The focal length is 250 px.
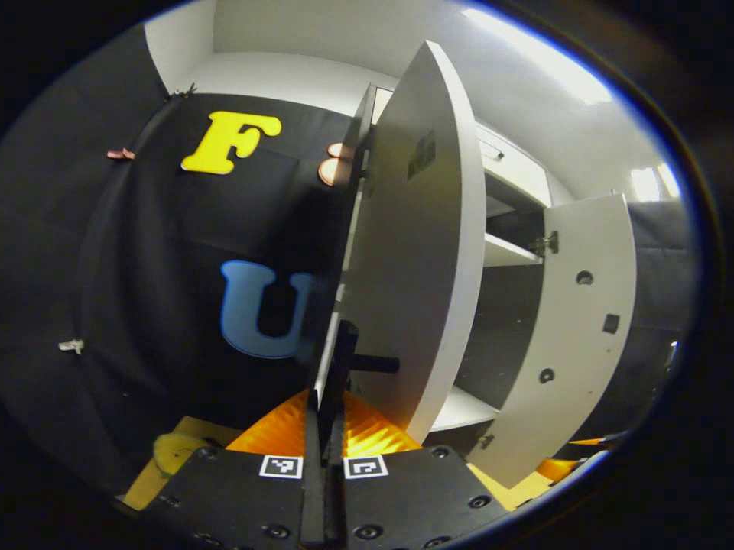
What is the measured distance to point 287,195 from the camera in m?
0.69

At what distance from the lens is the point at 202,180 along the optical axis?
1.900 feet

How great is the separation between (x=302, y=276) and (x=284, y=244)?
12.6cm

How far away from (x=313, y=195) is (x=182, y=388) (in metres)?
0.85

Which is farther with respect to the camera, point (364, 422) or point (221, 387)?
point (221, 387)

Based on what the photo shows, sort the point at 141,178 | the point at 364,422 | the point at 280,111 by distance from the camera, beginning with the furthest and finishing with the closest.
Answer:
the point at 280,111, the point at 141,178, the point at 364,422

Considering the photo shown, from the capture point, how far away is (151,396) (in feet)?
1.59

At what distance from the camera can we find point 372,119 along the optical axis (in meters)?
0.36

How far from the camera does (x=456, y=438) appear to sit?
0.58 metres

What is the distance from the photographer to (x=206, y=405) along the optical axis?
57.4 cm

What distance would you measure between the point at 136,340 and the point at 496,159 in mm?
1154

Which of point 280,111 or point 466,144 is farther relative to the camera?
point 280,111

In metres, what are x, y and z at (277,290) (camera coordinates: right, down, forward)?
(-0.263, 0.053, 0.683)

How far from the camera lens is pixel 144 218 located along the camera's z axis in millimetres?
490

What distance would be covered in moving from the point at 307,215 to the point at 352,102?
25.75 inches

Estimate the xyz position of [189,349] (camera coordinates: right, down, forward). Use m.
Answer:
(-0.523, 0.262, 0.566)

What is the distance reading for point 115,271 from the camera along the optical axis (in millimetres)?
429

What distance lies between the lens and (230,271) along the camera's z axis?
2.051 ft

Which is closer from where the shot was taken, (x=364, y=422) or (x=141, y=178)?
(x=364, y=422)

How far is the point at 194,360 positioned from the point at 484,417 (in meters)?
0.86

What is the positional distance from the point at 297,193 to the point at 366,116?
0.42 metres

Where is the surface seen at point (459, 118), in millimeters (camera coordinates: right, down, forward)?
(63, -107, 114)

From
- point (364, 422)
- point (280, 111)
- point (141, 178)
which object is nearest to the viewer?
point (364, 422)
